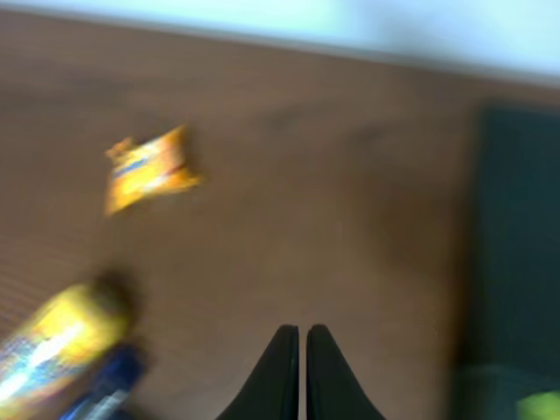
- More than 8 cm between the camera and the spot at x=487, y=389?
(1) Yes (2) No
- 1
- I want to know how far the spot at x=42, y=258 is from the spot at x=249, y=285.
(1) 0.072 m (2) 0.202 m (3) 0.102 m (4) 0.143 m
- 2
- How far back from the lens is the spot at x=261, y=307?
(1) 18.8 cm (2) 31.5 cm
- 2
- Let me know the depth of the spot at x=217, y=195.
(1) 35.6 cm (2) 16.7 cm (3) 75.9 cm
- 1
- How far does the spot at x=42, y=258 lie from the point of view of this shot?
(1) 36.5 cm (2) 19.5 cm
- 1
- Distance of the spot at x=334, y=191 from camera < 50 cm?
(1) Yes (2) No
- 1
